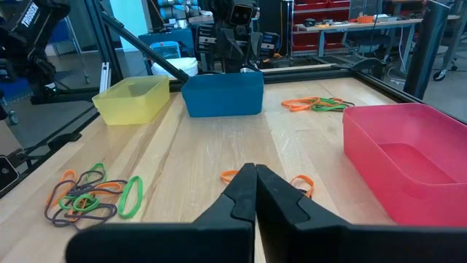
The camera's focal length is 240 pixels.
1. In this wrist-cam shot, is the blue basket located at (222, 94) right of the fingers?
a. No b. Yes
a
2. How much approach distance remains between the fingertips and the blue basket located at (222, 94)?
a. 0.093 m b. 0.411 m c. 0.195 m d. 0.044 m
b
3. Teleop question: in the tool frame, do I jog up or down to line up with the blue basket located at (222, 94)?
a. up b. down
b
